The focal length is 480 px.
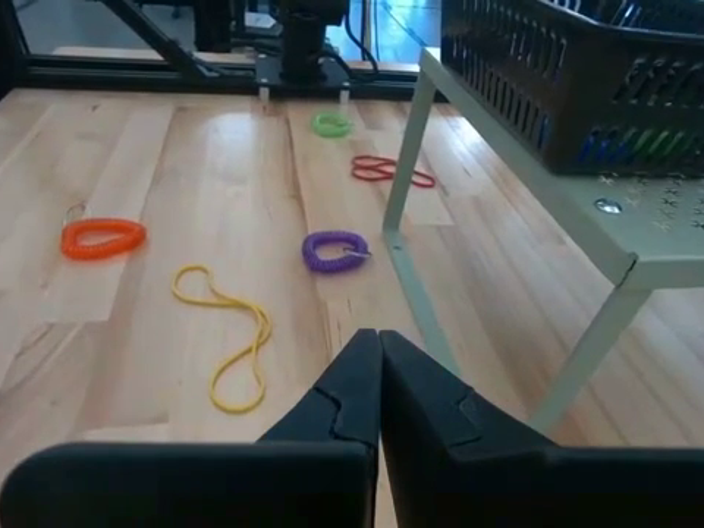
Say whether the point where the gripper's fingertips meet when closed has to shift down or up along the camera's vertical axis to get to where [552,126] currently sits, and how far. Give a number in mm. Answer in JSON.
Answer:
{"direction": "up", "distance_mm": 68}

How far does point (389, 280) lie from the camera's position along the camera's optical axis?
0.363 metres

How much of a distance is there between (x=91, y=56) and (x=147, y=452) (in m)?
0.783

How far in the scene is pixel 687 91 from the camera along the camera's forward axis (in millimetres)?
157

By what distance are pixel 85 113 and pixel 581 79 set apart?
55.6 centimetres

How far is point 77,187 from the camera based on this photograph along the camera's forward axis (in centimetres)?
41.8

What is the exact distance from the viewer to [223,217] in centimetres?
40.4

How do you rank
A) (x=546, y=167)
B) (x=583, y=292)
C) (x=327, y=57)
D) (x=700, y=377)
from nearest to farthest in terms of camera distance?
(x=546, y=167) → (x=700, y=377) → (x=583, y=292) → (x=327, y=57)

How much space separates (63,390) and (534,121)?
0.271 metres

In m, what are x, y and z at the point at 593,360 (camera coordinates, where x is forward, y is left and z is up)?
(0.177, -0.089, -0.035)

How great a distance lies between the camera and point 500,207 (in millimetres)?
468

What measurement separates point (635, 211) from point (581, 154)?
0.027 metres

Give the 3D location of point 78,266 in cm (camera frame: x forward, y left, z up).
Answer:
(33.7, 19.9, -0.2)

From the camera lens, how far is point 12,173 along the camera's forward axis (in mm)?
423

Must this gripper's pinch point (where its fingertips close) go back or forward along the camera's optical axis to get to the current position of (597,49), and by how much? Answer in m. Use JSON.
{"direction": "forward", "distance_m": 0.033}

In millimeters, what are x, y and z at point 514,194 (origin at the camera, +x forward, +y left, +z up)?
(492, -166, 71)

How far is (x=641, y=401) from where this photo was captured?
29.8cm

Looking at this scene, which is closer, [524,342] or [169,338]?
[169,338]

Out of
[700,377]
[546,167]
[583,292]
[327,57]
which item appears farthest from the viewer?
[327,57]

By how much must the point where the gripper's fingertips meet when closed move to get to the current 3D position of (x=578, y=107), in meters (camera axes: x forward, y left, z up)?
(0.049, -0.067, 0.071)

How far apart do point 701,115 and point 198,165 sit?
16.31 inches

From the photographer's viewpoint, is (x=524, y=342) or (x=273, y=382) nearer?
(x=273, y=382)

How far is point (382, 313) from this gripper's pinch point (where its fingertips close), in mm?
226

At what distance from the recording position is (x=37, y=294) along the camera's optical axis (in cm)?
31.1

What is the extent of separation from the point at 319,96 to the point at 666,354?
19.65 inches

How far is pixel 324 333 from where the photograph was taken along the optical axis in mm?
313

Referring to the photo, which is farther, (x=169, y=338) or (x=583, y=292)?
(x=583, y=292)
